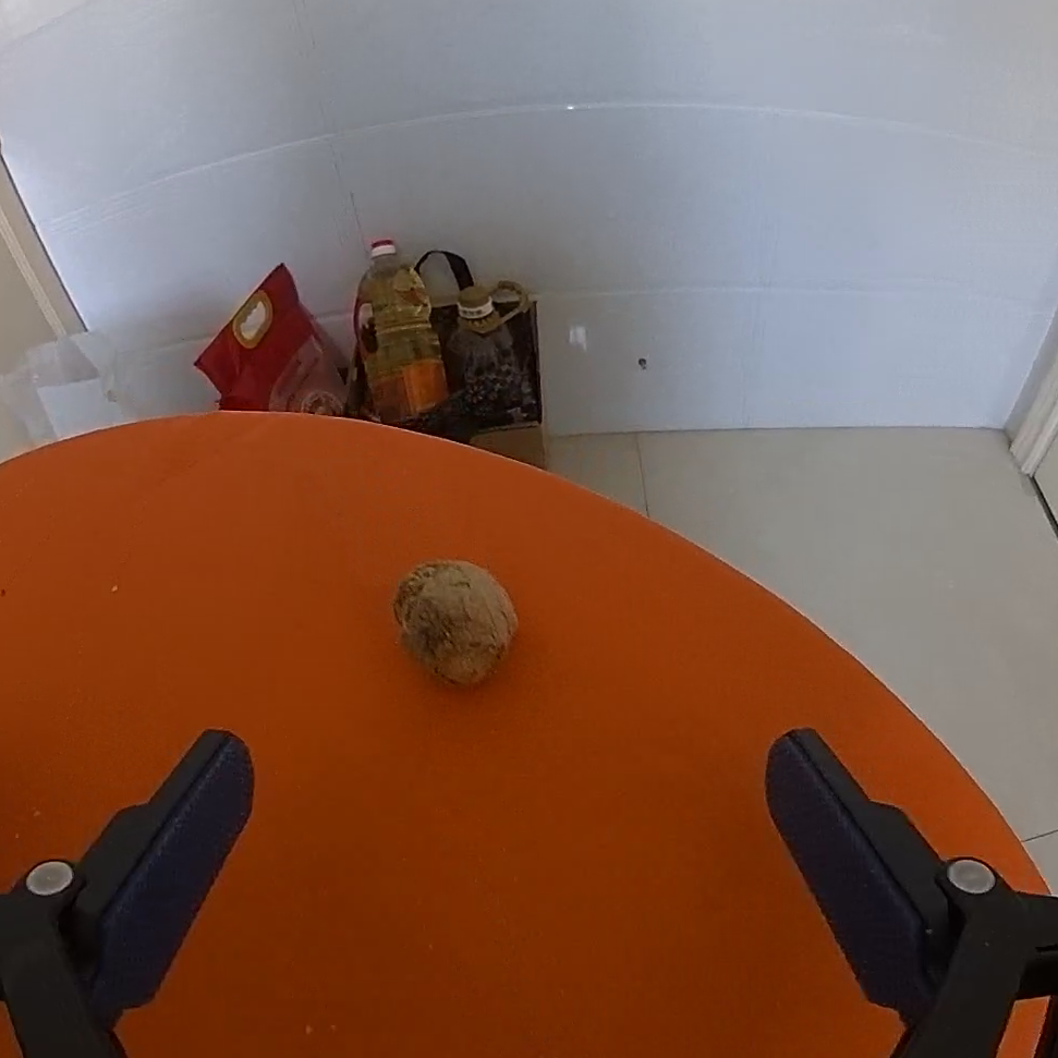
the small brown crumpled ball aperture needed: 2.4 cm.
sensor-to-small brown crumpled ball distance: 12.2 cm.
